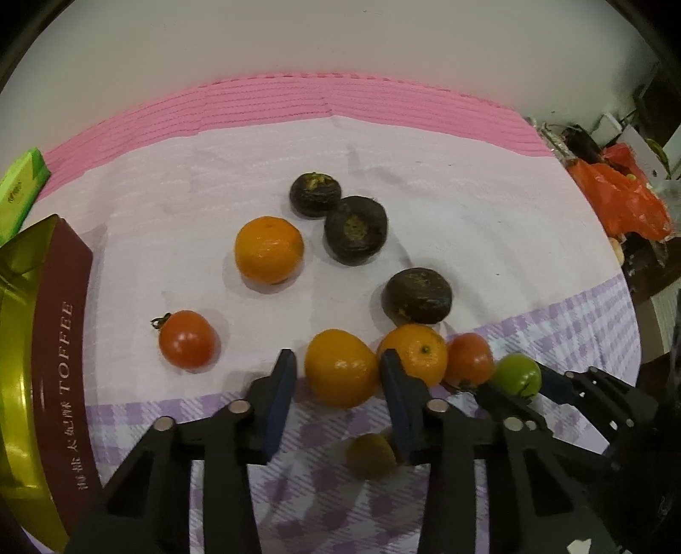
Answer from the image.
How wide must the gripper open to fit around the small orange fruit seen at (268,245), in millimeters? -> 39 millimeters, roughly.
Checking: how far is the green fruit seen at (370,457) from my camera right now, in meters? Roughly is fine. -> It's roughly 0.11 meters from the lens.
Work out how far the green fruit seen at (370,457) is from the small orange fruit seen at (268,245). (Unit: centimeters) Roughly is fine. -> Roughly 12 centimeters.
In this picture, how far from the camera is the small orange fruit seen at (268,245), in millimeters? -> About 133 millimeters.
